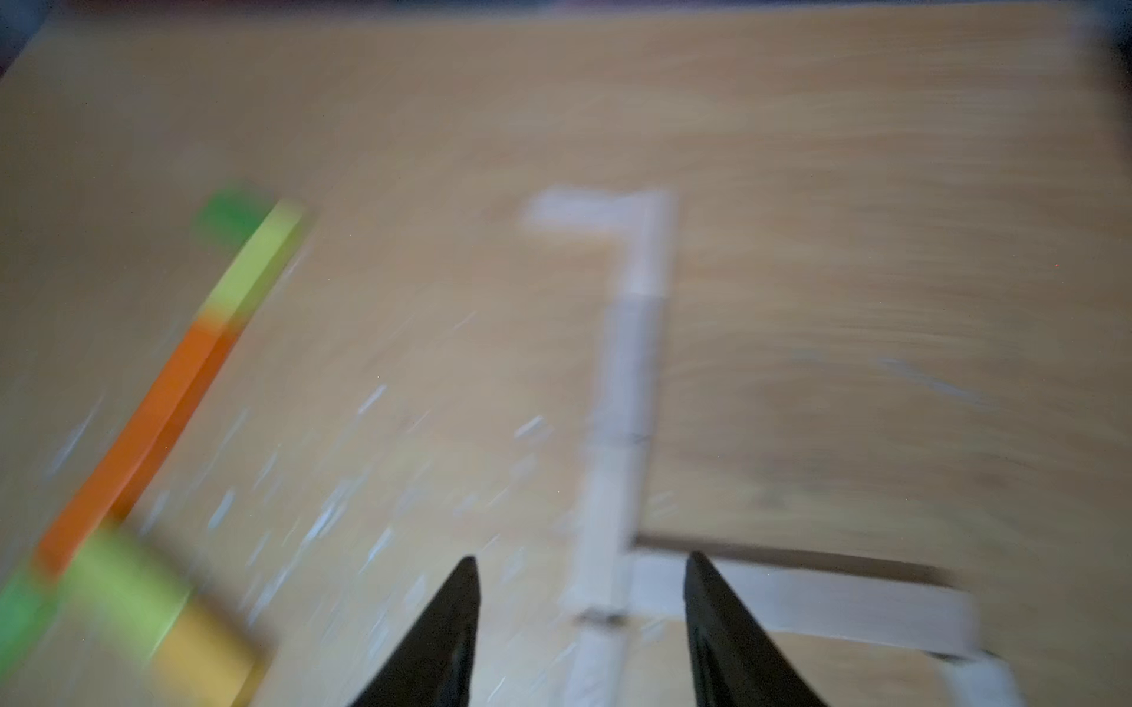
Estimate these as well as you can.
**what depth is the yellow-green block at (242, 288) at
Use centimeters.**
Approx. 32.1 cm.

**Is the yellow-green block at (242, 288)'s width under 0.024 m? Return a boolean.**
False

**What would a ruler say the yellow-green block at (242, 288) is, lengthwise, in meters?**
Approx. 0.117 m.

